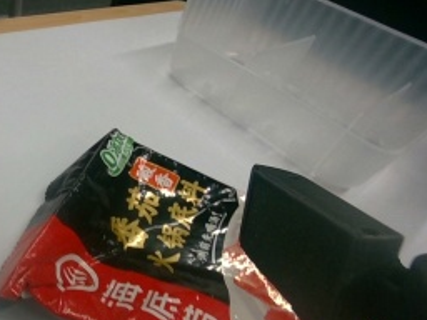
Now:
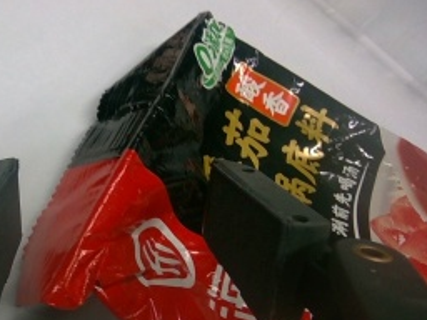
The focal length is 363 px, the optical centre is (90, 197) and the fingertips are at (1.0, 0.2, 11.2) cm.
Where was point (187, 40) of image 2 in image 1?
[98, 148]
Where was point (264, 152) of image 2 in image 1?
[155, 212]
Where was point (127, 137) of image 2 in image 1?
[55, 209]
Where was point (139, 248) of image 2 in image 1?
[59, 271]
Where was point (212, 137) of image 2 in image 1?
[118, 205]
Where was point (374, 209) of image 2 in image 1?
[227, 241]
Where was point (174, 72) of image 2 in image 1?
[85, 169]
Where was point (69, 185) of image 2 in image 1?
[22, 240]
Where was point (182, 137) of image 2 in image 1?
[93, 206]
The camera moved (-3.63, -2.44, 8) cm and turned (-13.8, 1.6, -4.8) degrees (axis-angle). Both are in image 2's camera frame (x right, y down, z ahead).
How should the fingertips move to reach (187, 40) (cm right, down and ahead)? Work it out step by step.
Same point in image 1: (98, 148)
Lens distortion: small
With the camera's turn undone = (98, 148) rotated by (13.8, -1.6, 4.8) degrees = (96, 55)
Parallax in x = 96 − 187 = -91 px
Pixels from centre = 96 − 90 = 6 px
Depth = (focal length × move right − pixels from centre × move ahead) / parallax = (363 × (-3.63) − 6 × 8) / (-91) = (-1317.69 − 48) / (-91) = -1365.69 / (-91) = 15.0 cm
Right of the camera = (x − centre x) × depth / focal length = (187 − 90) × 15.0 / 363 = 4.0 cm
Down from the camera = (y − centre y) × depth / focal length = (40 − 197) × 15.0 / 363 = -6.5 cm
From the fingertips = (right, down, depth) − fingertips = (4.0, -6.5, 15.0) − (1.0, 0.2, 11.2) = (3.0, -6.7, 3.8) cm
Between the fingers? no
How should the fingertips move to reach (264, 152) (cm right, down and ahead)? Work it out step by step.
Same point in image 1: (155, 212)
Lens distortion: small
With the camera's turn undone = (155, 212) rotated by (13.8, -1.6, 4.8) degrees = (148, 129)
Parallax in x = 148 − 264 = -116 px
Pixels from centre = 148 − 90 = 58 px
Depth = (focal length × move right − pixels from centre × move ahead) / parallax = (363 × (-3.63) − 58 × 8) / (-116) = (-1317.69 − 464) / (-116) = -1781.69 / (-116) = 15.4 cm
Right of the camera = (x − centre x) × depth / focal length = (264 − 90) × 15.4 / 363 = 7.4 cm
Down from the camera = (y − centre y) × depth / focal length = (152 − 197) × 15.4 / 363 = -1.9 cm
From the fingertips = (right, down, depth) − fingertips = (7.4, -1.9, 15.4) − (1.0, 0.2, 11.2) = (6.4, -2.1, 4.2) cm
Between the fingers? no
